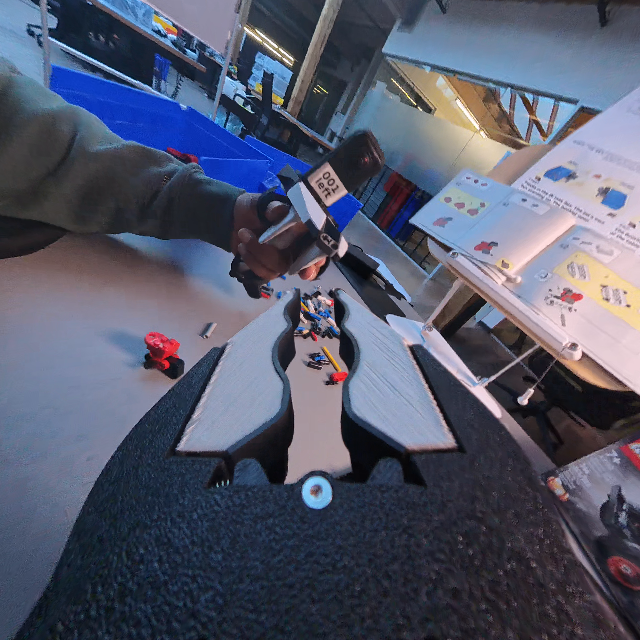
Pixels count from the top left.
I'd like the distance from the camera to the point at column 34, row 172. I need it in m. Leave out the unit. 0.233
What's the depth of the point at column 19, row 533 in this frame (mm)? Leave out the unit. 130
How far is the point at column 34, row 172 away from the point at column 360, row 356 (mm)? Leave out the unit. 328
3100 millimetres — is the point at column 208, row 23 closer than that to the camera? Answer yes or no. Yes.
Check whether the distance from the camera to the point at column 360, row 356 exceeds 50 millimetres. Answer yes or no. Yes.
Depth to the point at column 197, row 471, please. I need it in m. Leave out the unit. 0.059
